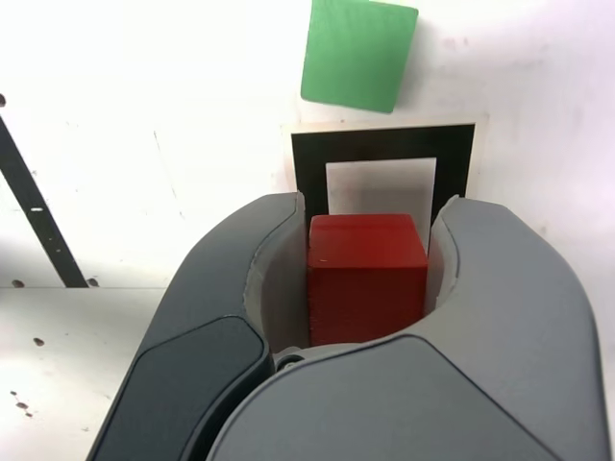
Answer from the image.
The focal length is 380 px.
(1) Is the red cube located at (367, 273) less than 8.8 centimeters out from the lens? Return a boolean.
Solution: False
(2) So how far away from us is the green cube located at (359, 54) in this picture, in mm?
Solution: 147 millimeters
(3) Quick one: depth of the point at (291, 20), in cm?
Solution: 17.8 centimeters
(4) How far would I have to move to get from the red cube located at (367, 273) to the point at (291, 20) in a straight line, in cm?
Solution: 13.1 centimeters
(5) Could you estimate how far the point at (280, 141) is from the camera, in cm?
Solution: 21.1 centimeters
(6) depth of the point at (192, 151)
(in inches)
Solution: 8.6 inches
